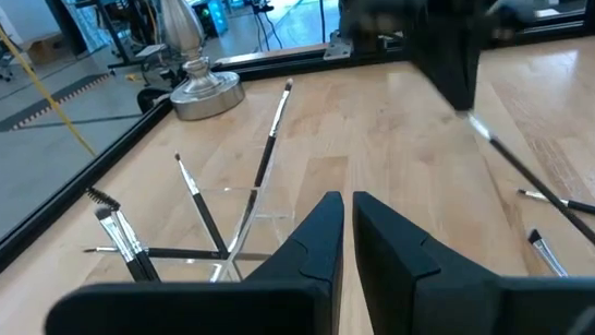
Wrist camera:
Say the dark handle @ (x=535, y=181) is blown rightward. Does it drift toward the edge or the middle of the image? the edge
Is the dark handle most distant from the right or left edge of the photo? left
